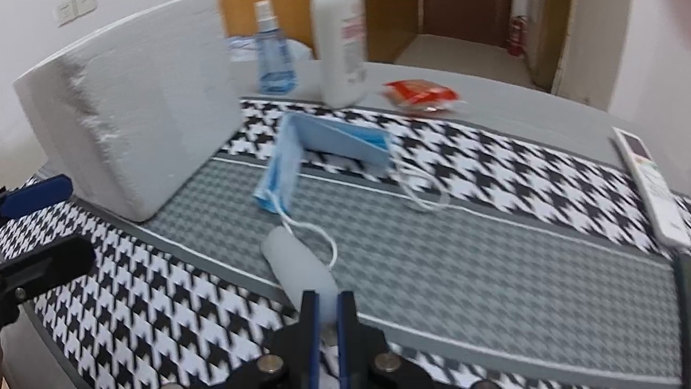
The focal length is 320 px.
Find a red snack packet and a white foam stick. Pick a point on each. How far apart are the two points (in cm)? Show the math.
Red snack packet: pixel (418, 95), depth ≈ 31.5 cm
White foam stick: pixel (297, 264), depth ≈ 15.7 cm
Offset in the image plane ≈ 18.8 cm
Depth offset = 31.5 − 15.7 = 15.8 cm
Straight-line distance = √(offset in the image plane² + depth offset²) = √(18.8² + 15.8²) = 24.6 cm
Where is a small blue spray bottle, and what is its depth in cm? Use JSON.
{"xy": [273, 56], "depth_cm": 37.2}
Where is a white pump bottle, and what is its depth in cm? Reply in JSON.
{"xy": [339, 42], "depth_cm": 29.5}
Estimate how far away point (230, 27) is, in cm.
142.8
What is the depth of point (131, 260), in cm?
22.0
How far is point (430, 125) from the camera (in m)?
0.309
